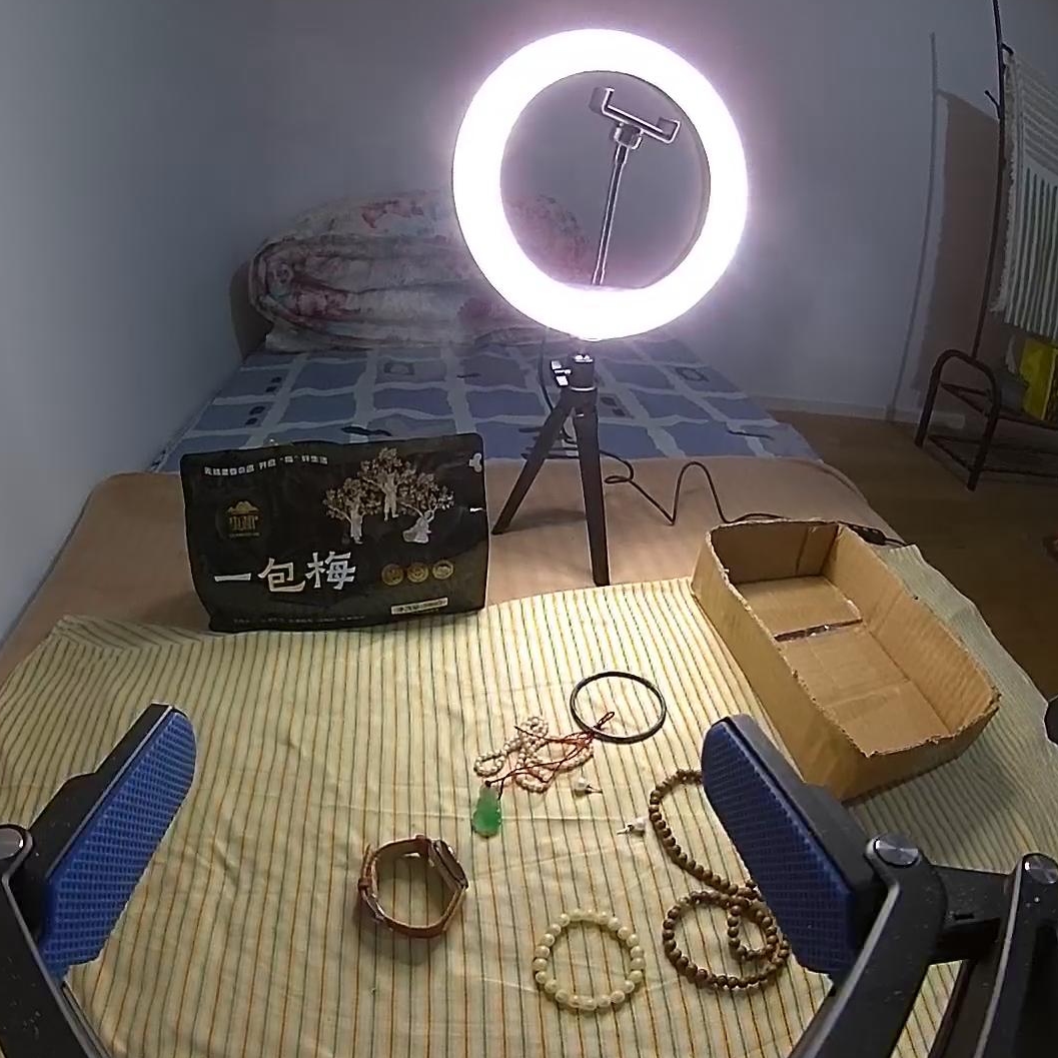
Could the gripper sweep through the whole right half of the photo and hit the part of the cardboard box at (x=865, y=683)?
Answer: yes
Would cropping away the right half of the photo leave the part of the striped yellow cloth at (x=247, y=999) in it?
Answer: yes
